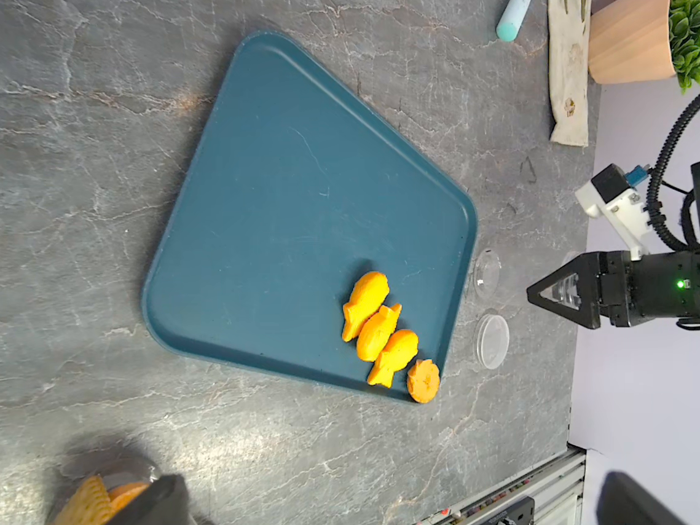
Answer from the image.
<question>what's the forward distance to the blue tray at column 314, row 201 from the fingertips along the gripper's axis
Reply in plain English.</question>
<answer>Only counting the approach direction, the blue tray is forward of the fingertip plane by 10.1 inches.</answer>
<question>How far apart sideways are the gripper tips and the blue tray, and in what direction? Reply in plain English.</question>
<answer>Lining my fingers up with the blue tray takes a sideways move of 2.1 inches to the left.</answer>
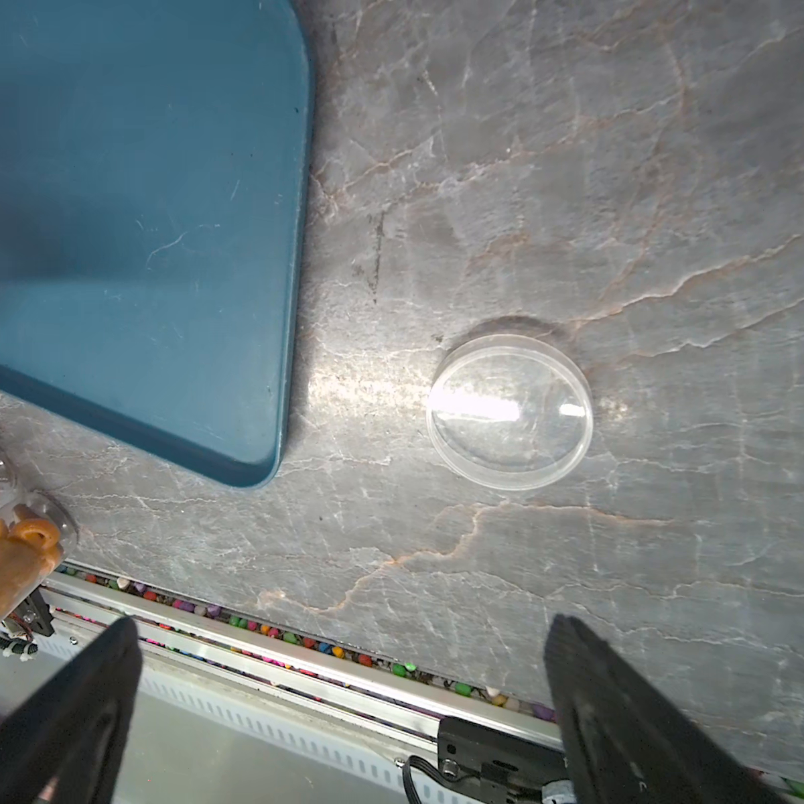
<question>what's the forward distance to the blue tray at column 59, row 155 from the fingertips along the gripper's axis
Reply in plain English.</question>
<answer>Only counting the approach direction, the blue tray is forward of the fingertip plane by 6.9 inches.</answer>
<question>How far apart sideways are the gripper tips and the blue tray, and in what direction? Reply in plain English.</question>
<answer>Lining my fingers up with the blue tray takes a sideways move of 5.4 inches to the left.</answer>
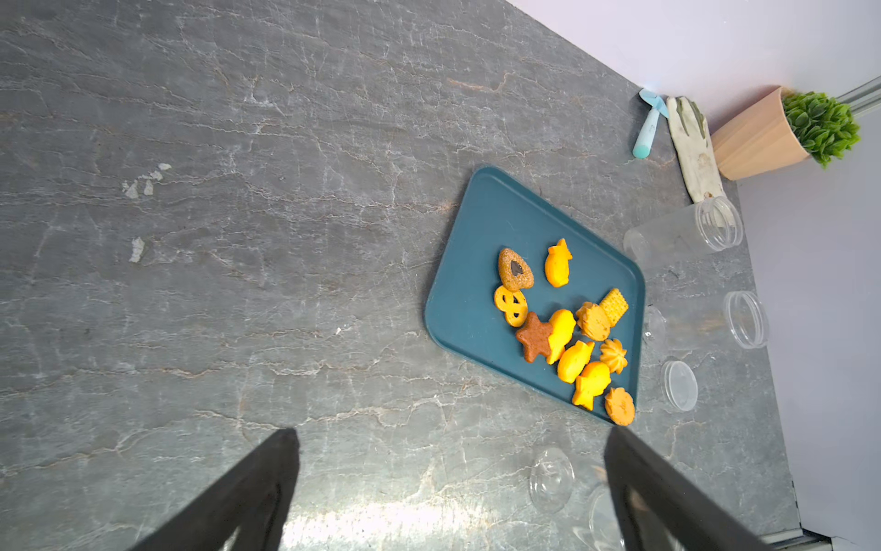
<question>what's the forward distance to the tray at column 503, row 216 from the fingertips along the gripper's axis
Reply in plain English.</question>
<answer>Only counting the approach direction, the tray is forward of the fingertip plane by 12.0 inches.</answer>
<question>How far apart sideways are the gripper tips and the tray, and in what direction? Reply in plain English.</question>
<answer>Lining my fingers up with the tray takes a sideways move of 2.9 inches to the right.</answer>
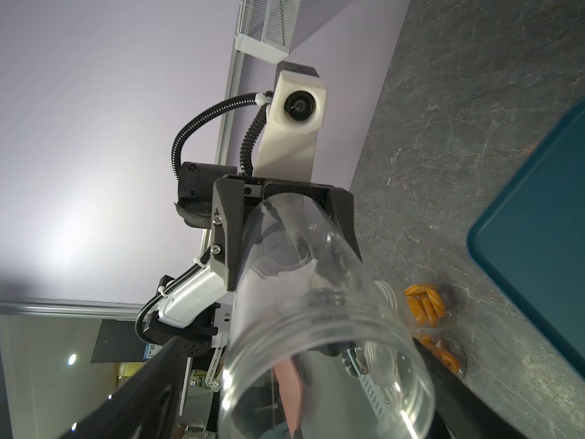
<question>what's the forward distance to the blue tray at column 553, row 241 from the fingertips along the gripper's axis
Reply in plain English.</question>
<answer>Only counting the approach direction, the blue tray is forward of the fingertip plane by 6.8 inches.</answer>
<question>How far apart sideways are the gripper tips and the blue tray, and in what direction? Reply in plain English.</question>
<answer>Lining my fingers up with the blue tray takes a sideways move of 11.6 inches to the right.</answer>
